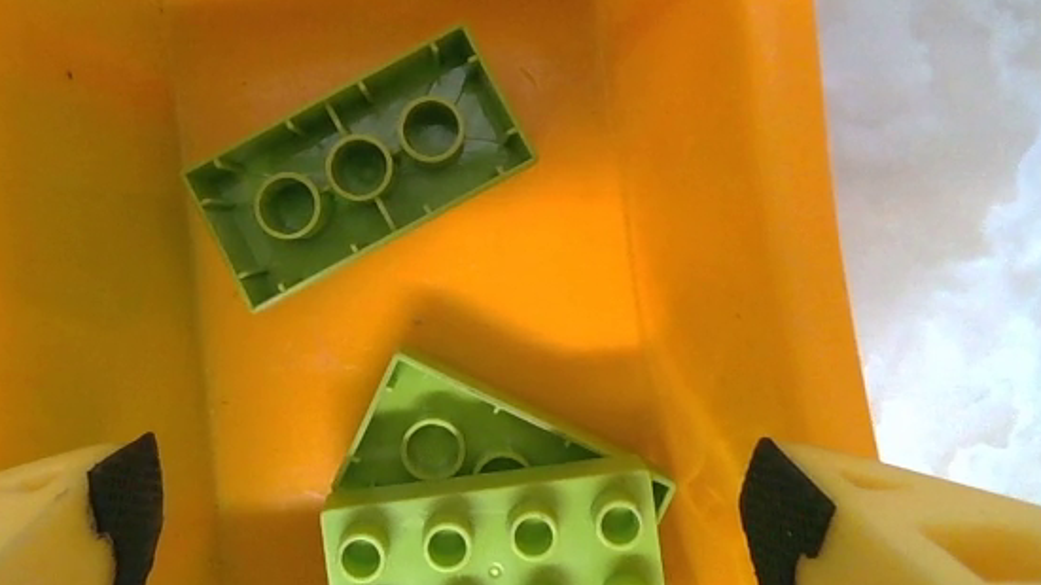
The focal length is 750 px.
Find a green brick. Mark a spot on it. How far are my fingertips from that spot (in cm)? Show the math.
Where the fingertips would meet: at (450, 480), depth ≈ 9.3 cm
Green brick: at (413, 139), depth ≈ 16.0 cm
Forward = object depth - fingertip depth = 16.0 - 9.3 = 6.7 cm
Right of the fingertips ≈ -0.7 cm
Down from the fingertips ≈ -4.8 cm
Distance = √(forward² + right² + down²) = √(6.7² + (-0.7)² + (-4.8)²) = 8.3 cm
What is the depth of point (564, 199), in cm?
16.8
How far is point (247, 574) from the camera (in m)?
0.166
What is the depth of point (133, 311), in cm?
13.8
